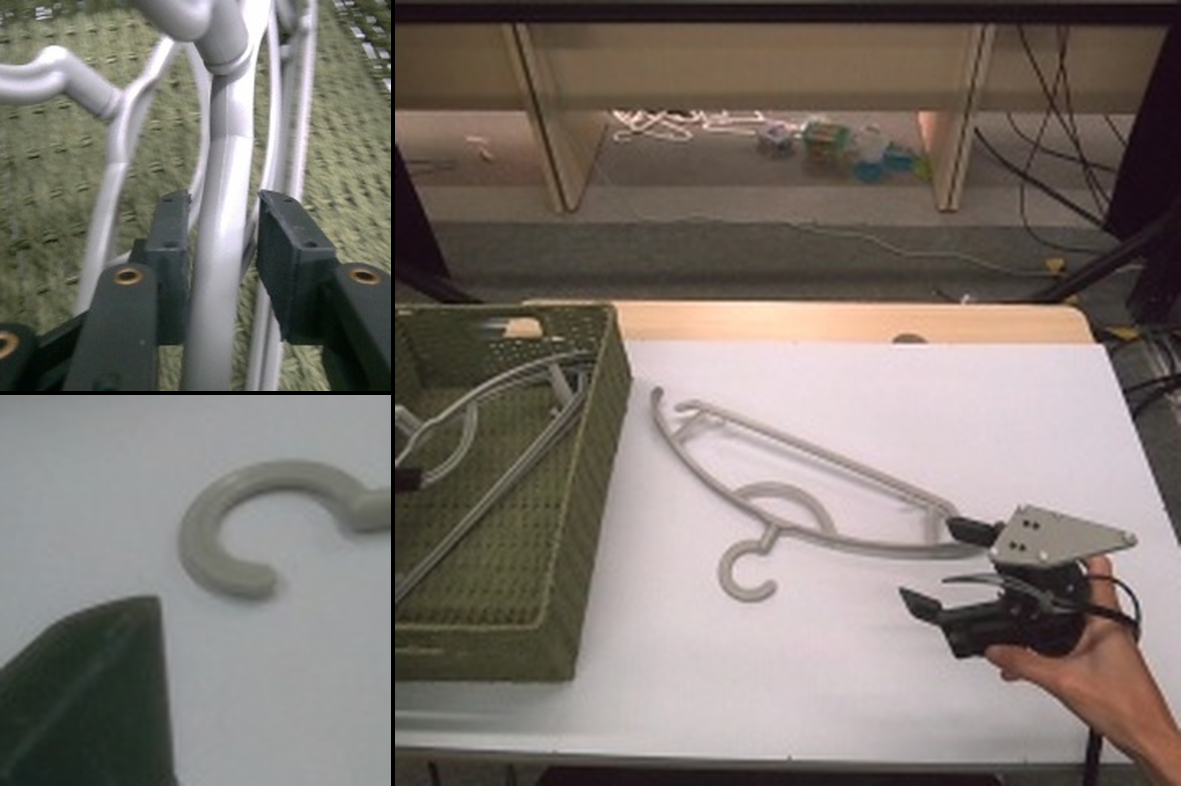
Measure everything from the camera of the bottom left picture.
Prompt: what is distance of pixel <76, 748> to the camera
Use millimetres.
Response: Approx. 81 mm.

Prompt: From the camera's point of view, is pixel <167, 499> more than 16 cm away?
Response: Yes.

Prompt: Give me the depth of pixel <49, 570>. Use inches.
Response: Approx. 11.6 in.

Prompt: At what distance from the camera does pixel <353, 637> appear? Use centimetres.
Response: Approx. 25.4 cm.

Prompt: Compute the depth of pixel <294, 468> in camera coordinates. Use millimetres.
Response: Approx. 304 mm.

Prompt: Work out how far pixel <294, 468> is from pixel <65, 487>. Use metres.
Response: Approx. 0.081 m.

